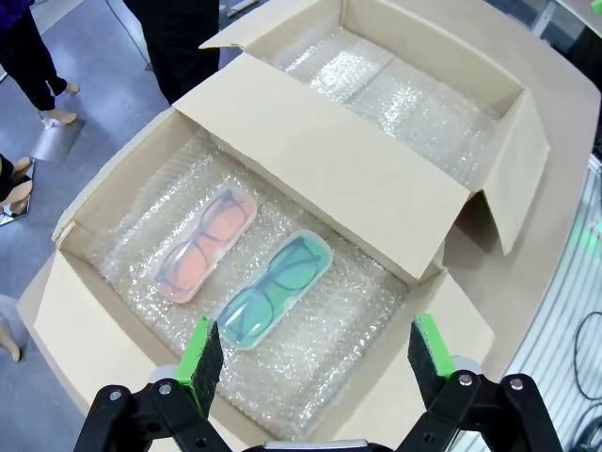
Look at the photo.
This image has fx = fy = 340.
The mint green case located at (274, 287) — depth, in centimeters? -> 38.1 centimeters
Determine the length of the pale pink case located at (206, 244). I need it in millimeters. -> 173 millimeters
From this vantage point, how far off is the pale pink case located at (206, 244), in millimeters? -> 432 millimeters
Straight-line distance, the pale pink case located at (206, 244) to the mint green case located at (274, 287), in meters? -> 0.115 meters
